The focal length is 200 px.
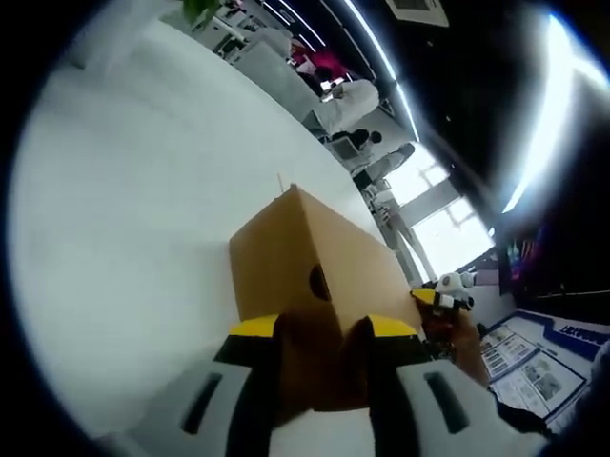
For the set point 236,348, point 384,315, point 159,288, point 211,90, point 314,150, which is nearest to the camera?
point 236,348

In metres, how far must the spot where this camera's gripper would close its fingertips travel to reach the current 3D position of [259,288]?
0.042

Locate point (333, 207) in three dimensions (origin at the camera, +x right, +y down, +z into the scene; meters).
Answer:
(0.040, -0.063, 0.539)

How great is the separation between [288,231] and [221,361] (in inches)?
3.61

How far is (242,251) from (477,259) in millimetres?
1172

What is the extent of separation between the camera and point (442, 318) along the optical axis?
324 mm

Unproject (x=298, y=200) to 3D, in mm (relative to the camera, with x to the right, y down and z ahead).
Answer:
(-14, -21, 139)

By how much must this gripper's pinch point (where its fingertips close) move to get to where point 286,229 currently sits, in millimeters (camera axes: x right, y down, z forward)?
(-19, -51, 12)

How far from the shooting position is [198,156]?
0.207m

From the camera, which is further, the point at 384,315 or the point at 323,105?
the point at 323,105

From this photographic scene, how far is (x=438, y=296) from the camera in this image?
29.7 cm

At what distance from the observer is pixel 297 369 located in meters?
0.096

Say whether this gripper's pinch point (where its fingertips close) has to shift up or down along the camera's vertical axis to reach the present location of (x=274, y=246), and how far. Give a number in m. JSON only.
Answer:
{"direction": "up", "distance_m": 0.040}

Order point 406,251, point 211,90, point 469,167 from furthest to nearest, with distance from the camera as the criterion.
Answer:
point 469,167 > point 406,251 > point 211,90

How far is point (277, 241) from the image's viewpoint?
0.138 metres

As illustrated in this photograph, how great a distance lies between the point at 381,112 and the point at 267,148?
21.936 feet

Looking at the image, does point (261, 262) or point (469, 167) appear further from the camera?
point (469, 167)

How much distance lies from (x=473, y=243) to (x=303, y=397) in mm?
5326

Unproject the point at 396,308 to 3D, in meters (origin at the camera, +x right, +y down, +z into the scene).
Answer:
(0.081, 0.082, 0.188)

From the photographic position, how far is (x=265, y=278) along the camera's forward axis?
0.445ft

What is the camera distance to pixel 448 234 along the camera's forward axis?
4.300 m

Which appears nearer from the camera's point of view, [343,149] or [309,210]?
[309,210]

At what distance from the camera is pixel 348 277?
0.432 ft

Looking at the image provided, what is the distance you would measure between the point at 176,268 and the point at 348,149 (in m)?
3.099

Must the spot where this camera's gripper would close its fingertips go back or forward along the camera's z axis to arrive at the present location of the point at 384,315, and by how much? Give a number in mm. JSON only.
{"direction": "forward", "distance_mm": 25}

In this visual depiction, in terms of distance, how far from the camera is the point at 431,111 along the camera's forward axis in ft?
10.621

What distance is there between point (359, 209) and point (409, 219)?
15.460 ft
